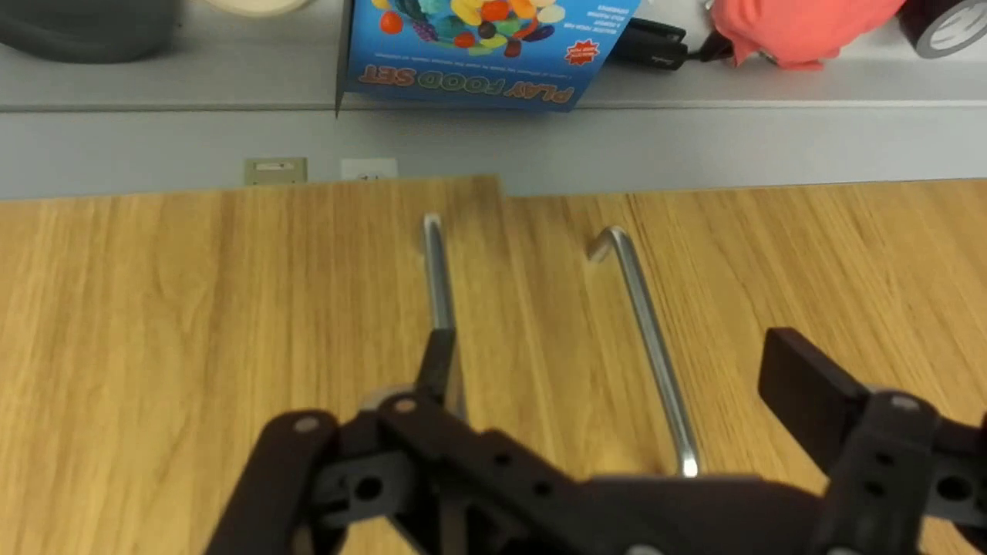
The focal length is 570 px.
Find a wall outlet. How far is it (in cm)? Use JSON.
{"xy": [265, 170], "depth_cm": 66.3}
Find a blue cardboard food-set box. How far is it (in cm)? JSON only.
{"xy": [484, 52], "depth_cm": 59.5}
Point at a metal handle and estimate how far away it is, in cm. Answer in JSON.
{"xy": [611, 240], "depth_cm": 23.5}
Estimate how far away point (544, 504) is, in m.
0.082
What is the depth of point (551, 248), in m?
0.258
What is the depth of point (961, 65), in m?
0.971
